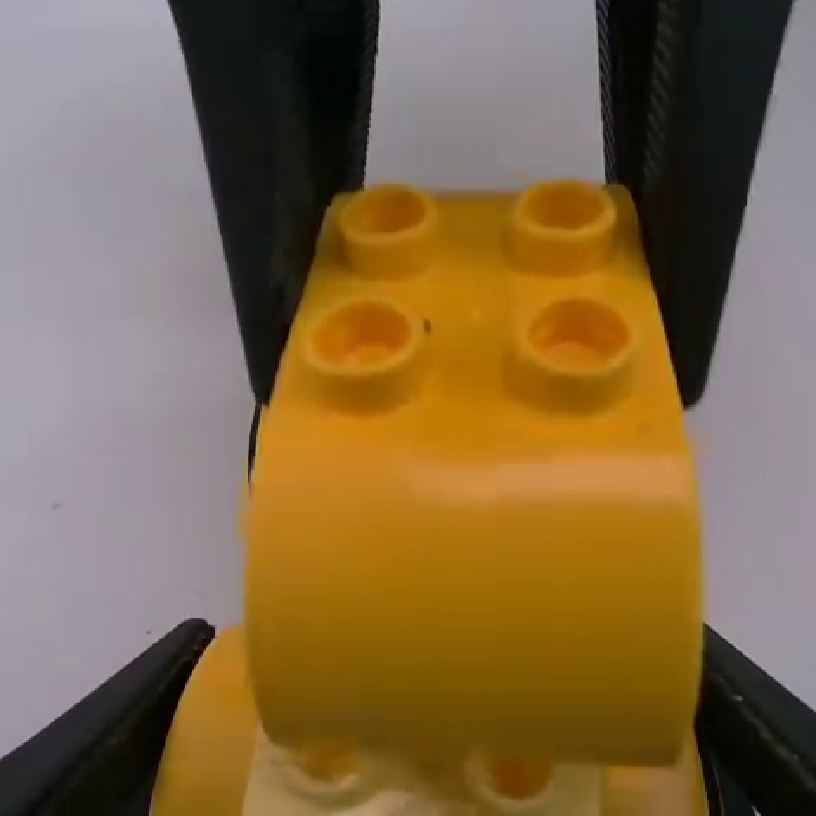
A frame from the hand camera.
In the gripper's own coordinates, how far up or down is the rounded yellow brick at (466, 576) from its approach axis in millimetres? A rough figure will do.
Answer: up by 41 mm
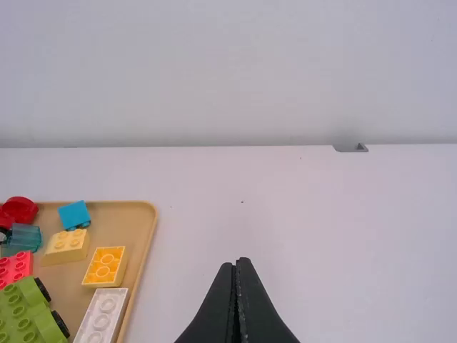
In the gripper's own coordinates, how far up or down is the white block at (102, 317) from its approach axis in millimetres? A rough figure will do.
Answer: down by 158 mm
